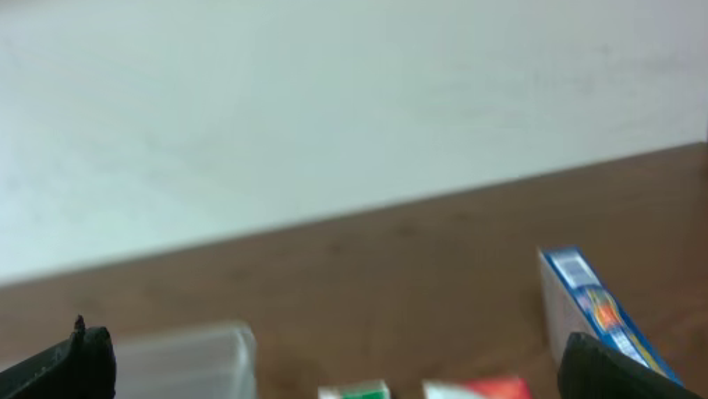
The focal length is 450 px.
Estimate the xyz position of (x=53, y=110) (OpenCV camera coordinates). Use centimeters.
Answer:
(-38.2, -11.3, 55.8)

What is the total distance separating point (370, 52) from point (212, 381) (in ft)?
1.358

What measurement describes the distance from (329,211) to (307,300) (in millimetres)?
190

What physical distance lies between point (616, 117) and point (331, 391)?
20.85 inches

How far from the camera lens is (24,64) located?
532 millimetres

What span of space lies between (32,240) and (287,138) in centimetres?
40.1

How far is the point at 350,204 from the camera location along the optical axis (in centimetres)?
64.7

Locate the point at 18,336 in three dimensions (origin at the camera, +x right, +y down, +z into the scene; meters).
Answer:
(-0.402, 0.165, 0.520)

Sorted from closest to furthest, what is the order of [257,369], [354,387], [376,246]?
[354,387] → [257,369] → [376,246]

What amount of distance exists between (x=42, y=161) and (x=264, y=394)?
45.1 centimetres

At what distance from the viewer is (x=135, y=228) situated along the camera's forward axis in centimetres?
63.4

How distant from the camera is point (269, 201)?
0.634m

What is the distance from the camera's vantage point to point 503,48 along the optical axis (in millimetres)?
576

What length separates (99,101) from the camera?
55.8 centimetres

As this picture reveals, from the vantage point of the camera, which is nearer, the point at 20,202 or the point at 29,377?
the point at 29,377

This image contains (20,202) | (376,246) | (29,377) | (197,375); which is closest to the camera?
(29,377)

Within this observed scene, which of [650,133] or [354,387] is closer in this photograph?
[354,387]

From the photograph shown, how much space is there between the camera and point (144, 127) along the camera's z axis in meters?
0.577

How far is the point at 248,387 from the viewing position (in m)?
0.285

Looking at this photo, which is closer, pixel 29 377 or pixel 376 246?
pixel 29 377

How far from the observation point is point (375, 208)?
646mm

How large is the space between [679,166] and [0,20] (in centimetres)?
85.4

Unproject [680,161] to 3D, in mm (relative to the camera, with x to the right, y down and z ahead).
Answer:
(430, -50, 608)
